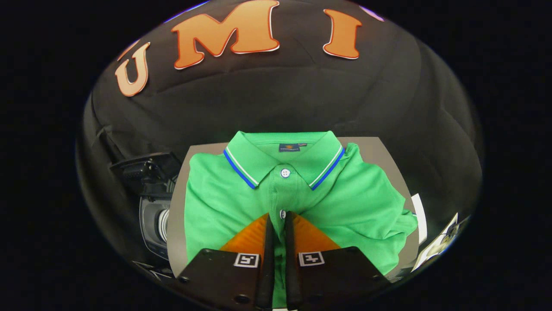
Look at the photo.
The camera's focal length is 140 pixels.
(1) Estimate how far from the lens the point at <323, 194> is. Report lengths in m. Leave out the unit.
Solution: 0.155
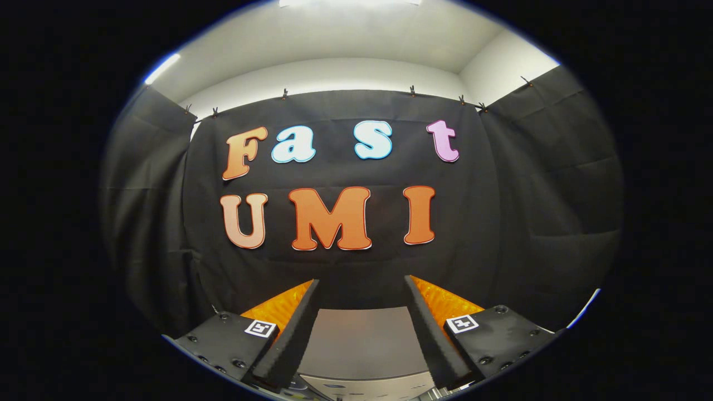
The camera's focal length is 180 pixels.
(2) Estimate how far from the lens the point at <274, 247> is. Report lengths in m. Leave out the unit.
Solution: 0.789
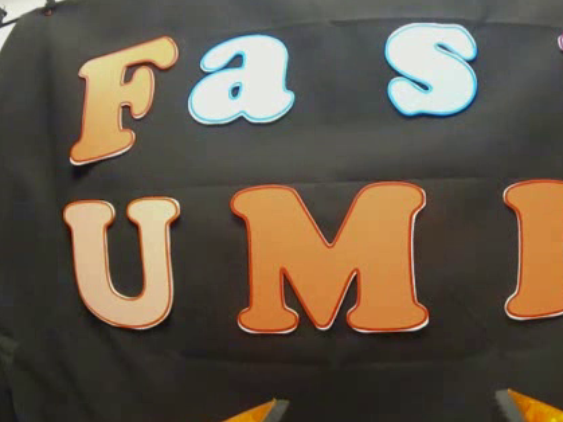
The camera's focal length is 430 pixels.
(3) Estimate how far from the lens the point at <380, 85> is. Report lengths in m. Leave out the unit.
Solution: 0.848
